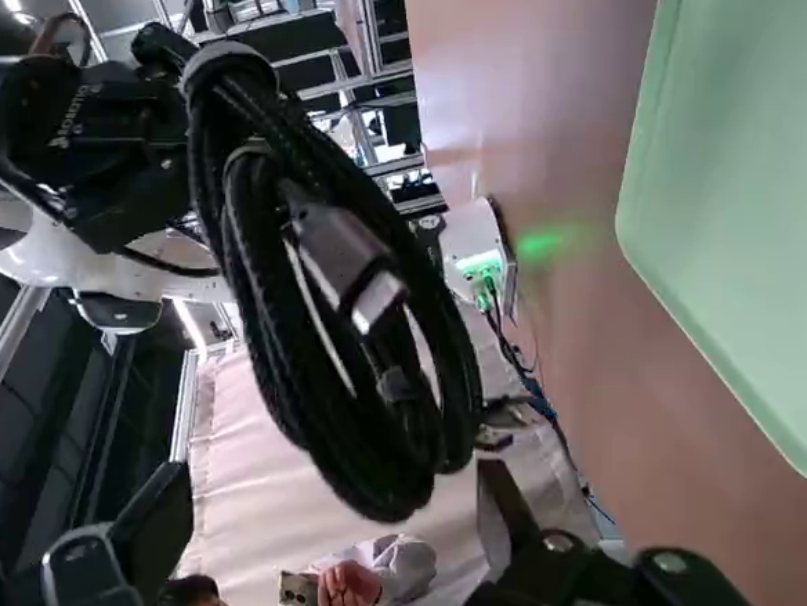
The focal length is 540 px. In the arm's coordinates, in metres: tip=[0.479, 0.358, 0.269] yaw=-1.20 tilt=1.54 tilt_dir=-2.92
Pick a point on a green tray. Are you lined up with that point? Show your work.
Green tray: pixel (713, 197)
Going straight down, the gripper lands at: (469, 436)
Offset right in the image ≈ -0.060 m (measured parallel to the ground, though from here the point appears right of the landing spot)
Offset up in the image ≈ -0.214 m (measured parallel to the ground, though from here the point appears above the landing spot)
Image right, in the arm's axes = (cos(yaw), sin(yaw)) = (cos(-1.20), sin(-1.20)) = (0.362, -0.932)
Image up, in the arm's axes = (-sin(yaw), cos(yaw)) = (0.932, 0.362)
Move = offset right · image right + offset up · image up = -0.060 · (0.362, -0.932) + (-0.214) · (0.932, 0.362) = (-0.221, -0.022) m
New position = tip + move = (0.479, 0.358) + (-0.221, -0.022) = (0.258, 0.336) m
Distance to move = √((-0.221)² + (-0.022)²) = 0.222 m
Lined up (within 0.02 m)? 0.222 ≥ 0.02, so no
